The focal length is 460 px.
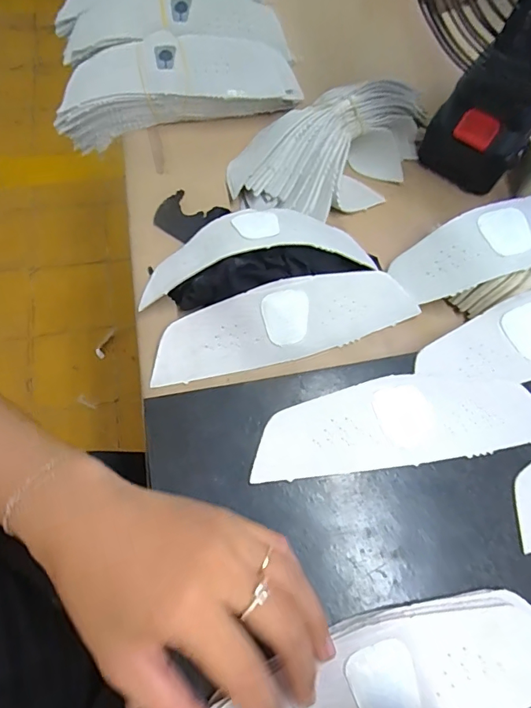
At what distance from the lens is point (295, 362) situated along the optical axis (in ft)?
1.095

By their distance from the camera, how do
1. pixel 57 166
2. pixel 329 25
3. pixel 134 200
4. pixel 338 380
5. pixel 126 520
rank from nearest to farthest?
pixel 126 520, pixel 338 380, pixel 134 200, pixel 329 25, pixel 57 166

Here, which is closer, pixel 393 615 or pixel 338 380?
pixel 393 615

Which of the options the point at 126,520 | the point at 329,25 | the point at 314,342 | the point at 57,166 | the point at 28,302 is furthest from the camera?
the point at 57,166

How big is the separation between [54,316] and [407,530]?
1088 mm

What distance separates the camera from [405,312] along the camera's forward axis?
0.349m

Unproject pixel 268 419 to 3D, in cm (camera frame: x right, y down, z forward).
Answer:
(0.2, 4.2, 29.0)

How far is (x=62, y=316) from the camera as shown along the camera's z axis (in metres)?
1.148

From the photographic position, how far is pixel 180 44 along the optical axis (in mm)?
389

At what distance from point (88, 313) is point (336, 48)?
846mm

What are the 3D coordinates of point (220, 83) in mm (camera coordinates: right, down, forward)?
(-38, -227, 383)

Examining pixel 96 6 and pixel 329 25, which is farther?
pixel 329 25

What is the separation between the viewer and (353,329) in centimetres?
34.1

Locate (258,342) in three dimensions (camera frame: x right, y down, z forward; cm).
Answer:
(-0.5, -0.8, 32.4)

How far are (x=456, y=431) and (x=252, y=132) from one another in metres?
0.309

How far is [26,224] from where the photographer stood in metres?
1.229

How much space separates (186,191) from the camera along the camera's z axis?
384 mm

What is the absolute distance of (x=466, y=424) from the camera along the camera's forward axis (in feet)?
0.971

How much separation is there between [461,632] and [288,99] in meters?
0.421

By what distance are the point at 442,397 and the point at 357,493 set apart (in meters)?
0.087

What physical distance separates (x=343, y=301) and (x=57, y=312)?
1003 mm

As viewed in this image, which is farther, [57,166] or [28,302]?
[57,166]

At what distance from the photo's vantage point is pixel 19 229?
121.9 centimetres
